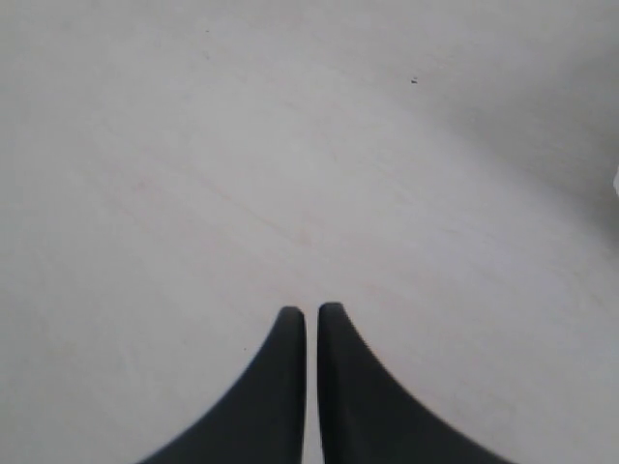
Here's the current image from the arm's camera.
**Question:** Which has the larger depth value, the surface at (71, 248) or the surface at (195, 373)? Tell me briefly.
**Answer:** That would be the surface at (71, 248).

**Question:** Give me the depth of the surface at (139, 309). A rough figure will do. Tell me briefly.
**Answer:** I'd estimate 12 inches.

**Question:** what is distance of the surface at (184, 174) to the camera
A rough figure will do. Tell me briefly.
**Answer:** Around 14 inches.

**Question:** Tell me the distance from the viewpoint to the surface at (278, 49). A rough figure will do. Tell me briefly.
**Answer:** 15 inches, roughly.

**Question:** Tell me the distance between the camera and the surface at (162, 78). A rough figure will do. Tell me briefly.
**Answer:** Roughly 15 inches.

